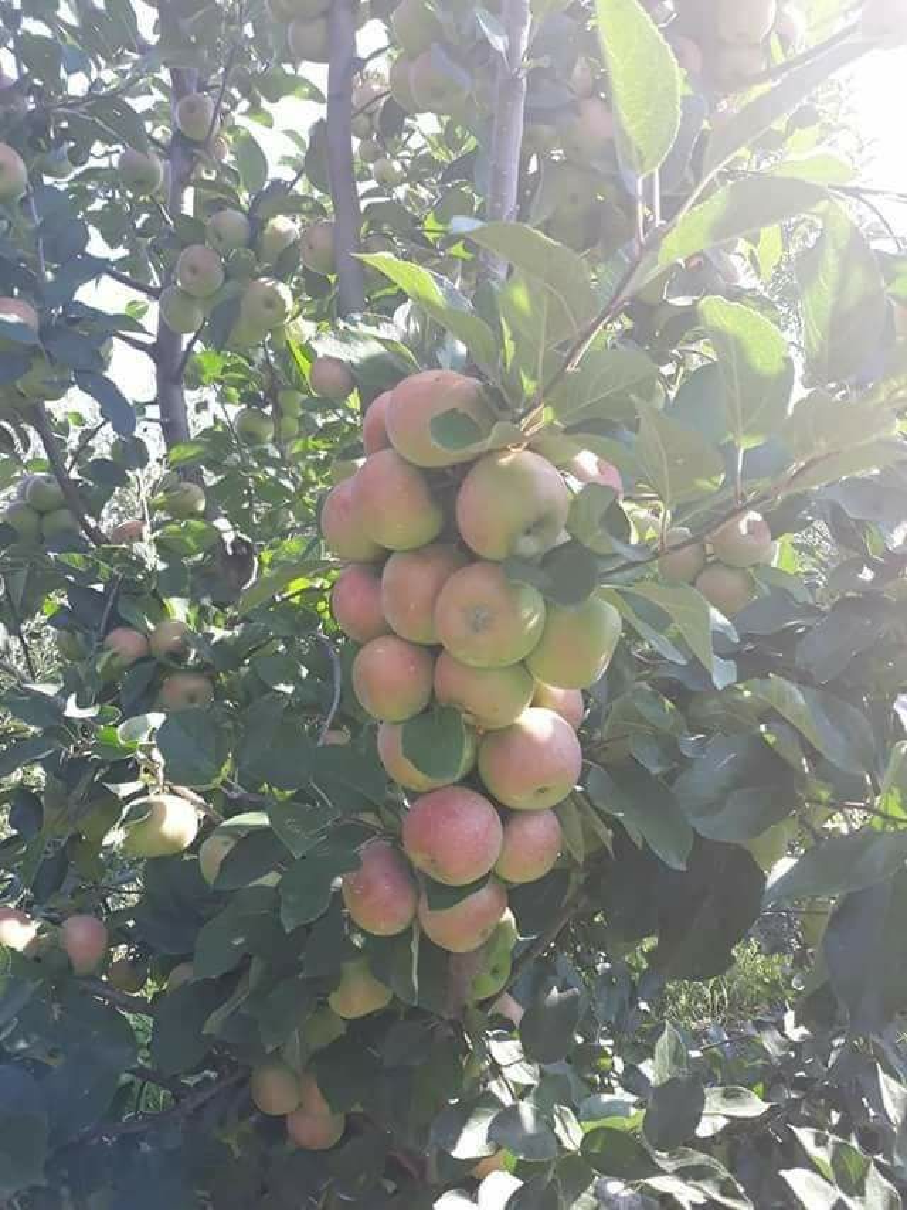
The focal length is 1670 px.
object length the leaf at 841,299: 9 cm.
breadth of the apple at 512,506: 6 cm.
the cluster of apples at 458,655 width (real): 15 cm.
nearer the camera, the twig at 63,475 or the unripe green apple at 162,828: The unripe green apple.
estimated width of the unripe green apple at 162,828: 6 cm.
